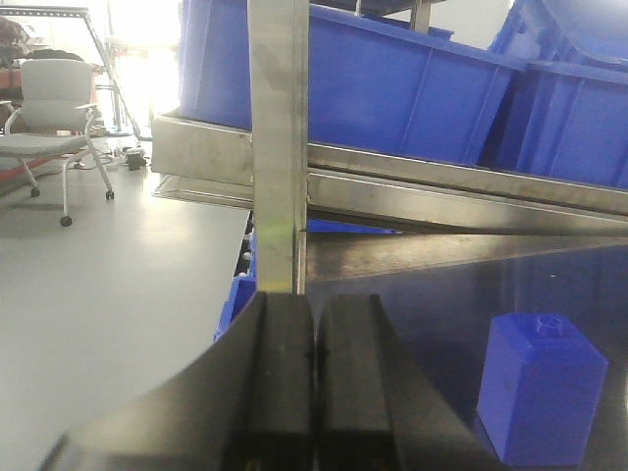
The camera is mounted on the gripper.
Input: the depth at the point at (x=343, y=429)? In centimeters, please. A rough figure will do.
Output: 7
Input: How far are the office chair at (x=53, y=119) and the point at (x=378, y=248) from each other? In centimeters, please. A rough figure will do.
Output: 261
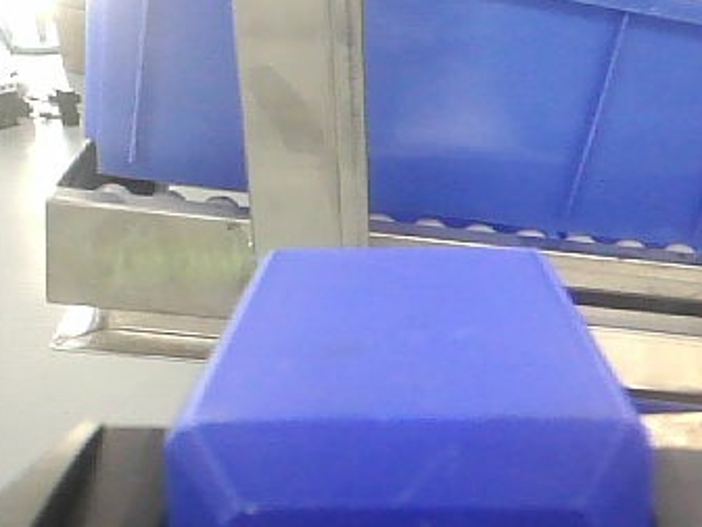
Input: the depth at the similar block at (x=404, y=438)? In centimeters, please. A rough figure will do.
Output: 8
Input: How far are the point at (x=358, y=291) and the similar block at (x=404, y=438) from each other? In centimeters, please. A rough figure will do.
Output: 3
